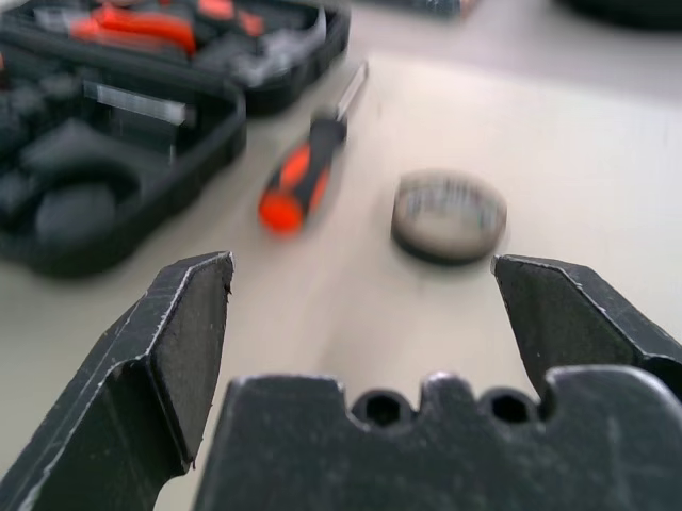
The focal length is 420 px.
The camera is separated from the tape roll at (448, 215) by 19 cm.
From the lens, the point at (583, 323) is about 7 cm away.
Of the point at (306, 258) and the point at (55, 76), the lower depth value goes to the point at (306, 258).
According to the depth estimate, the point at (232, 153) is 22 cm from the camera.
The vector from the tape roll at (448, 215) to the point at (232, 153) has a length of 11 cm.
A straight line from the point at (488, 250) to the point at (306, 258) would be 8 cm long.
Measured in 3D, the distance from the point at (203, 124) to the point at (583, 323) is 22 cm.
